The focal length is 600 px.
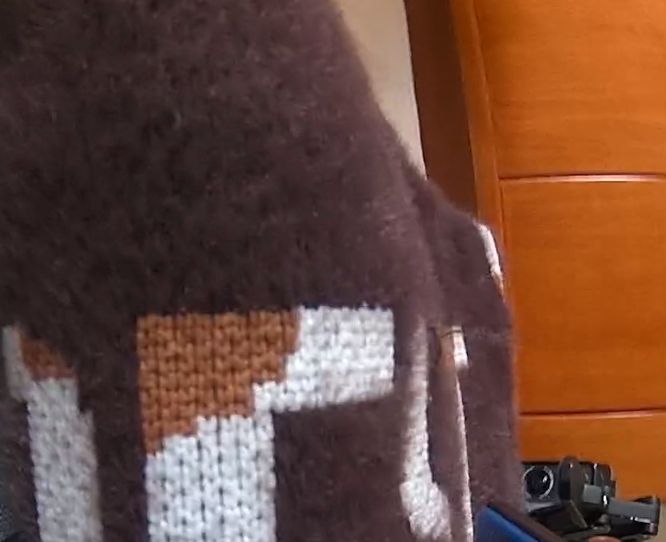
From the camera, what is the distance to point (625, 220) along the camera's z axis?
2.237 ft

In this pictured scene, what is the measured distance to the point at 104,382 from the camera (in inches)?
3.94

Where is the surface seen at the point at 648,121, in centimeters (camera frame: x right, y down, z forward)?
(42.0, -21.3, 69.6)

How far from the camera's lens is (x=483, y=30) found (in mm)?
753

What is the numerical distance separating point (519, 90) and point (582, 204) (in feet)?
0.564

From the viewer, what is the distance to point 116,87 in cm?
10.7

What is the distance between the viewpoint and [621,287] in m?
0.676

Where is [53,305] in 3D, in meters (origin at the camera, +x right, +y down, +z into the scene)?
(-0.051, 0.005, 0.100)

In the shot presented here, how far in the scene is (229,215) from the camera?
0.354 ft

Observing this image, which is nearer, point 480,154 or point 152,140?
point 152,140

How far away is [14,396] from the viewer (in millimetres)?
98

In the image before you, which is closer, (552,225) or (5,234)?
(5,234)

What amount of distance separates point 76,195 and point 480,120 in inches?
28.30

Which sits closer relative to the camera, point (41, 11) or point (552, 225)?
point (41, 11)

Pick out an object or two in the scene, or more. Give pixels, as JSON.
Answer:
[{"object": "sweater", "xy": [215, 226]}]

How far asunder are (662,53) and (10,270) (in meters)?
0.850

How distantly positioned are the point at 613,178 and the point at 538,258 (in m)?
0.149

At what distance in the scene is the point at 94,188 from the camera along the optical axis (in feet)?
0.342
